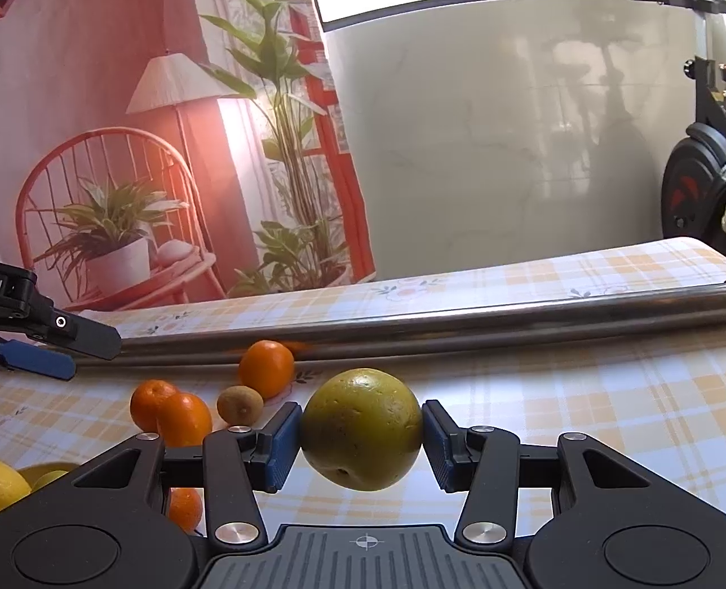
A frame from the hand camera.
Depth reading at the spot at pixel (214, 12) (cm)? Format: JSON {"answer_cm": 79.1}
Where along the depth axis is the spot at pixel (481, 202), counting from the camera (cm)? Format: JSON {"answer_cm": 127.8}
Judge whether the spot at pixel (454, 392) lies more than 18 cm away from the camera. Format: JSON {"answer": true}
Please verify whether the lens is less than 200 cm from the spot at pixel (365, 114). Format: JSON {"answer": true}
